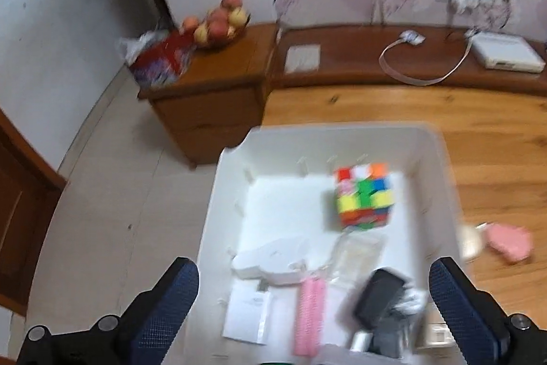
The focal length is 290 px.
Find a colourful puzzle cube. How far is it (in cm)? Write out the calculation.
Position in the image: (364, 195)
Edges: (359, 165), (368, 228)
Span in pixels = sqrt((368 - 359)^2 + (228 - 165)^2) = 64 px
True span: about 7.1 cm
Depth = focal length * true span / span in pixels = 290 * 7.1 / 64 = 32.2 cm
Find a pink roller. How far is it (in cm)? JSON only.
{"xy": [310, 314], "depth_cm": 27.2}
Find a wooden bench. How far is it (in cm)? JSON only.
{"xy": [538, 155], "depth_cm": 37.0}
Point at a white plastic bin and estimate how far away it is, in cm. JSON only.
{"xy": [445, 193], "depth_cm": 27.0}
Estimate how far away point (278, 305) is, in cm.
29.7
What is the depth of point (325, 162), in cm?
36.6
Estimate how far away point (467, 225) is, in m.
0.31
